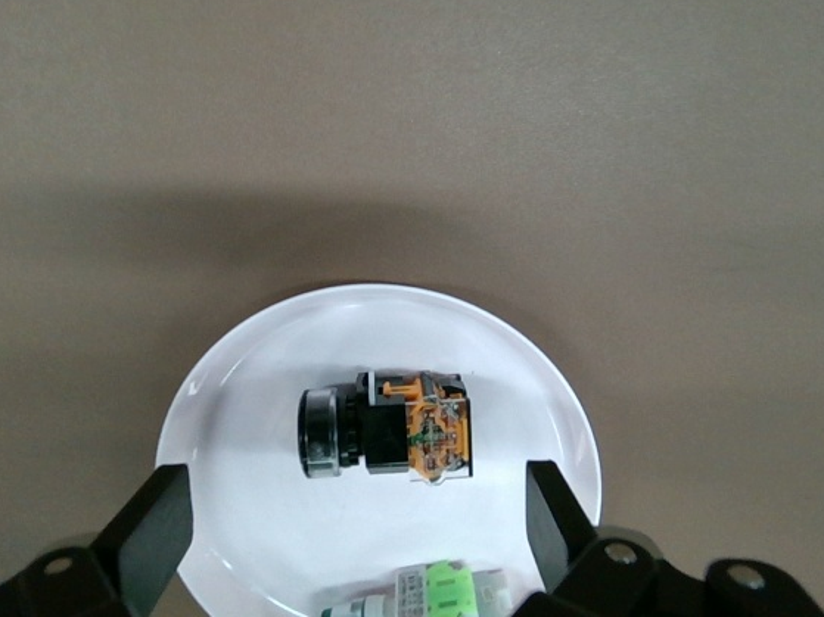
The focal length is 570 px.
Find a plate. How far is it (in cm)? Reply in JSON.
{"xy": [285, 542], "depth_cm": 25.6}
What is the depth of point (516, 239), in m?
0.233
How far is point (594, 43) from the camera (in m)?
0.218
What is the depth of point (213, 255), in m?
0.238
